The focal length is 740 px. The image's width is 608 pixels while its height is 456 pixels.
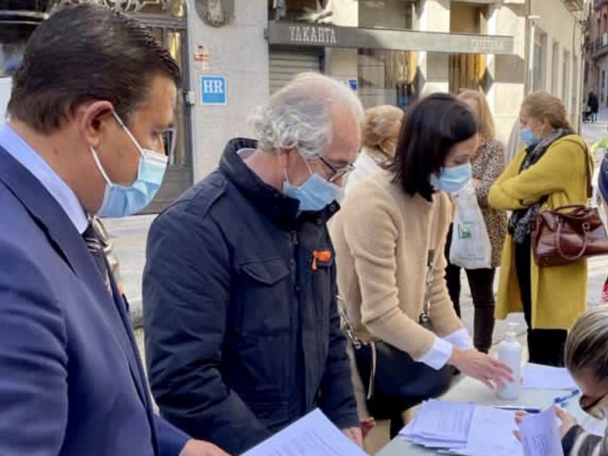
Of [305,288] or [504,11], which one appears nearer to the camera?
[305,288]

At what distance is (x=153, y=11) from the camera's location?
9872mm

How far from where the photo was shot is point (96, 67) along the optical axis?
1.14 meters

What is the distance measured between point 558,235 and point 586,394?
66.4 inches

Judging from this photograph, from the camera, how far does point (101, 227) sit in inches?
72.2

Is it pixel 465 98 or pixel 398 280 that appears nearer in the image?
pixel 398 280

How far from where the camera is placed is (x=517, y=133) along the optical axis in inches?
219

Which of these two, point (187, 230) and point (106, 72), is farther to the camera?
point (187, 230)

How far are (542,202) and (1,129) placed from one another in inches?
124

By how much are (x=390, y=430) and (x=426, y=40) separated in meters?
10.3

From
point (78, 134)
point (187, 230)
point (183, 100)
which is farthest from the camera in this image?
point (183, 100)

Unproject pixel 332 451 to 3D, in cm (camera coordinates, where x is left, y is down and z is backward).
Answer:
(-7, 52, -171)

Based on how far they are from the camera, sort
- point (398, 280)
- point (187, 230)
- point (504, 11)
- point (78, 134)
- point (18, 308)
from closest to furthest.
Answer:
1. point (18, 308)
2. point (78, 134)
3. point (187, 230)
4. point (398, 280)
5. point (504, 11)

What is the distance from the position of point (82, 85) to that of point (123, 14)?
20 cm

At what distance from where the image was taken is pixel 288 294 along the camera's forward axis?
1850mm

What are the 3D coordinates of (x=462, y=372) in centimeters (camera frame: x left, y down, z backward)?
(-52, 48, -241)

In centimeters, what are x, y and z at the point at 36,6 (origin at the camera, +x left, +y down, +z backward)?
(101, -84, -283)

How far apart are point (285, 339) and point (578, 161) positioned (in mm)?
2433

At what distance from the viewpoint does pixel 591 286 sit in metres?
6.49

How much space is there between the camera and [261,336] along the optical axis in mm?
1802

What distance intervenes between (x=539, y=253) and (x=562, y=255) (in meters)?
0.11

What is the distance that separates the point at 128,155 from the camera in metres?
1.23

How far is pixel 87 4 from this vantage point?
3.91ft
